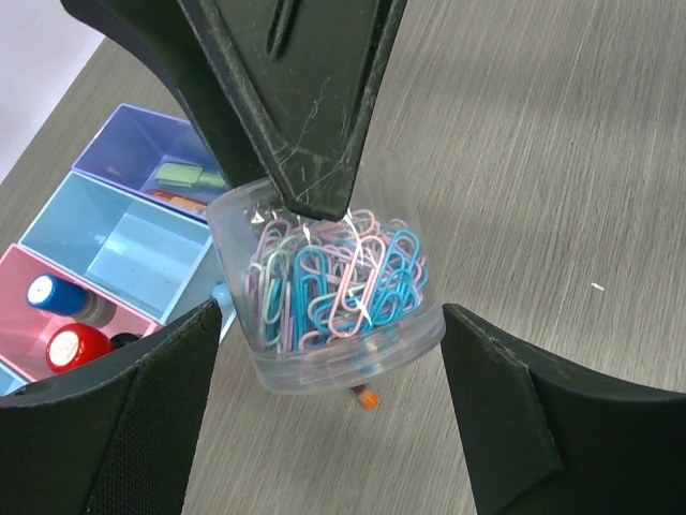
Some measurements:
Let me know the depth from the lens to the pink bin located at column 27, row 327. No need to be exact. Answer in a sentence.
The distance between the lens and the pink bin located at column 27, row 327 is 37 centimetres.
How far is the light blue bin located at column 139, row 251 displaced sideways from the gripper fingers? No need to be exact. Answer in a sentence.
The horizontal offset in the image from the tool tip to the light blue bin located at column 139, row 251 is 18 centimetres left.
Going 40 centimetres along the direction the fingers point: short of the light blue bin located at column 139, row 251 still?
No
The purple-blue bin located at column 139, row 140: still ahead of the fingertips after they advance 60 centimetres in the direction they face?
No
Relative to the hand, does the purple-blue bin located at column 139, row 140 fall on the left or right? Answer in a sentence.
To bring the tool in line with the purple-blue bin located at column 139, row 140, nudge it left.
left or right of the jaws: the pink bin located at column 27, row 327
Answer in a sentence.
The pink bin located at column 27, row 327 lies to the gripper's left.
